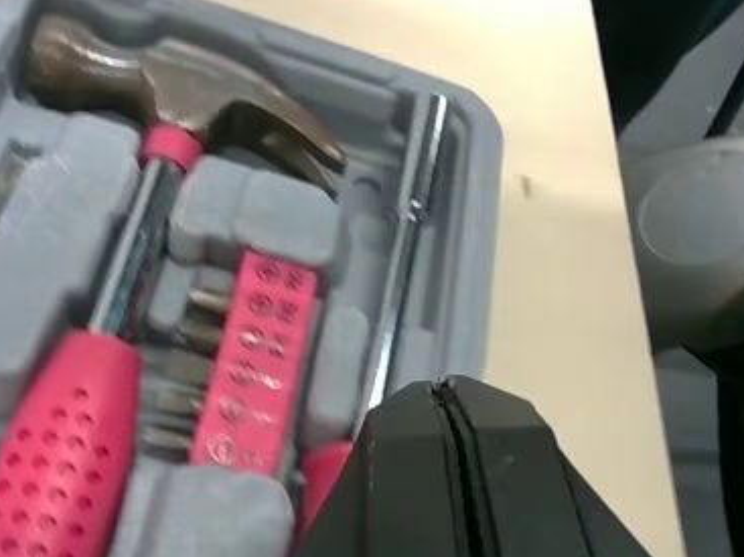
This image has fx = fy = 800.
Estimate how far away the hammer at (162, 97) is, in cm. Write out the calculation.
Actual size ≈ 6.4 cm
Opposite edges: (27, 70), (331, 133)
Apparent size = sqrt((331 - 27)^2 + (133 - 70)^2) = 310 px
Distance = focal length * actual size / apparent size = 800 * 6.4 / 310 = 16.5 cm
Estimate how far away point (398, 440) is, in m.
0.074
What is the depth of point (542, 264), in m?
0.179
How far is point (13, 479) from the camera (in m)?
0.125
